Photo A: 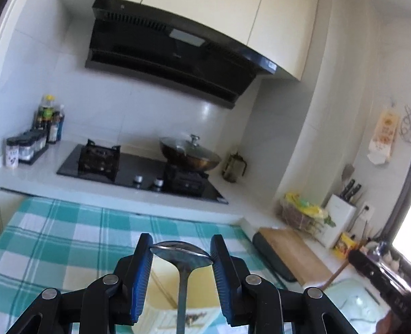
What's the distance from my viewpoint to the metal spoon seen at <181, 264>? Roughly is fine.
0.11 m
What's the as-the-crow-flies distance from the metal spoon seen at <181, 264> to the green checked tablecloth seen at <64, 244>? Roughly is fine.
0.49 m
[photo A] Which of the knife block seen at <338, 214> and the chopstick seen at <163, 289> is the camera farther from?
The knife block
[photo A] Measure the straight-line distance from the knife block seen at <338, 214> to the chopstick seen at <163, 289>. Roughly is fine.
0.90 m
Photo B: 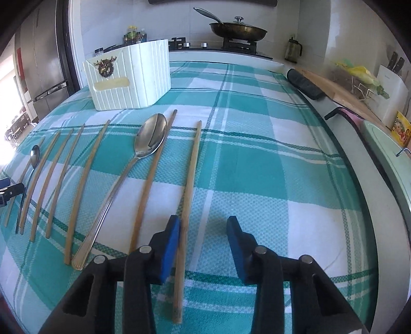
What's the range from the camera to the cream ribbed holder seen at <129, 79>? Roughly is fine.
0.21 m
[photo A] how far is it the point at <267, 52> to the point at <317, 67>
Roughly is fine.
0.29 m
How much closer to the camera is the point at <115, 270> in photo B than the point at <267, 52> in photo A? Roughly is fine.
0.81 m
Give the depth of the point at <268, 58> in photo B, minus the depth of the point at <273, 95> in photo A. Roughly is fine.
-0.68 m
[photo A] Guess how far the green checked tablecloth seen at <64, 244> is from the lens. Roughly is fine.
0.42 m
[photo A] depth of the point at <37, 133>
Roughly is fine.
0.67 m
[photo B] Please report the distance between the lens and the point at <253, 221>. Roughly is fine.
0.13 m
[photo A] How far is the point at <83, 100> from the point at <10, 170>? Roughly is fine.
0.61 m
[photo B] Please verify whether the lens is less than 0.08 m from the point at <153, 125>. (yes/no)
No
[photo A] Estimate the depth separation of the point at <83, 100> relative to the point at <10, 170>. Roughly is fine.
0.47 m
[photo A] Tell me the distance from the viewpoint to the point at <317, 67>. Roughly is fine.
0.89 m
